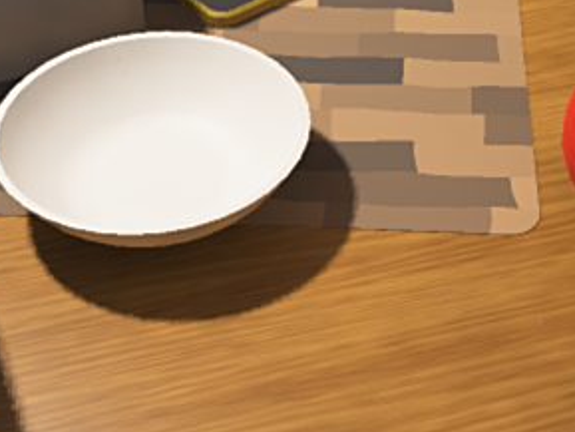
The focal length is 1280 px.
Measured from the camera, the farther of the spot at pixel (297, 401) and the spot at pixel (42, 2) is the spot at pixel (42, 2).
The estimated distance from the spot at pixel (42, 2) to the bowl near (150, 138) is 8.1 cm.
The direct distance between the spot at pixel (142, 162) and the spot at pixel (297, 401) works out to 13.5 cm.
